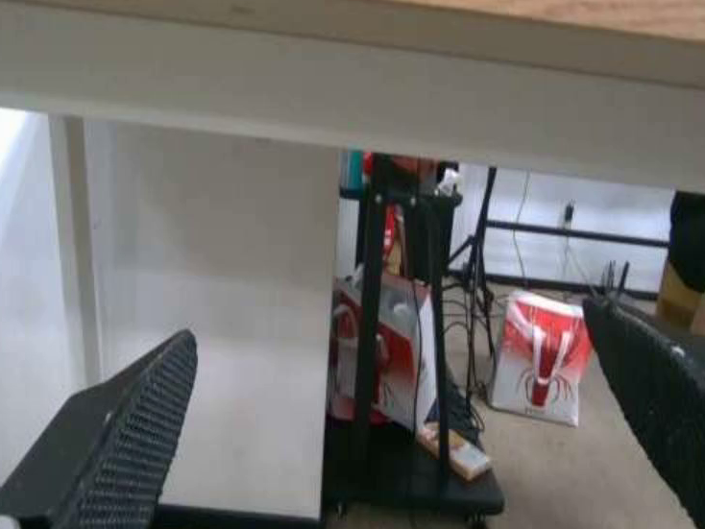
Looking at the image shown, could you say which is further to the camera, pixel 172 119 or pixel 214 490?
pixel 214 490

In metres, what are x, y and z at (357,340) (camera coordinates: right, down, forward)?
(0.014, 0.129, 1.042)

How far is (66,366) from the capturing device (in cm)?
90.5

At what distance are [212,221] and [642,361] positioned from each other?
0.821m

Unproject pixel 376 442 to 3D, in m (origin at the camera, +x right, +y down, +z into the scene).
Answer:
(0.062, 0.340, 1.175)

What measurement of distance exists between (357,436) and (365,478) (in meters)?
0.074

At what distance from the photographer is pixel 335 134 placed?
0.916 feet

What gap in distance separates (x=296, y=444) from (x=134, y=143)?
1.715 ft

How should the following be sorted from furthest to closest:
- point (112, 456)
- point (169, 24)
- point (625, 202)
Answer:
point (625, 202) > point (169, 24) > point (112, 456)

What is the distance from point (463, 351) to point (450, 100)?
1743 millimetres

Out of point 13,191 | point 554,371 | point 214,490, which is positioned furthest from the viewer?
point 554,371

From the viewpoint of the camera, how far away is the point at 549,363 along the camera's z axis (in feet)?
4.883

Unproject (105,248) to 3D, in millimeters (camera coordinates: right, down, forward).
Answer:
(-454, -22, 855)

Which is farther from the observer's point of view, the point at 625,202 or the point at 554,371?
the point at 625,202

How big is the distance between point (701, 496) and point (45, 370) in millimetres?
1069

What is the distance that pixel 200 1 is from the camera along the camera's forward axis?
0.688 feet

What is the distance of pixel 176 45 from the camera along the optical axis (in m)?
0.258

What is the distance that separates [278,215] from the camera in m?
0.852

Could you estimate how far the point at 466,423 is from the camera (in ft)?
4.239

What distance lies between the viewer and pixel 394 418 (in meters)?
1.194

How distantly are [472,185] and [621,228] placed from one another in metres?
1.036

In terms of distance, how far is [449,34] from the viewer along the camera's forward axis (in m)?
0.214

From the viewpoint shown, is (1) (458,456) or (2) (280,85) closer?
(2) (280,85)
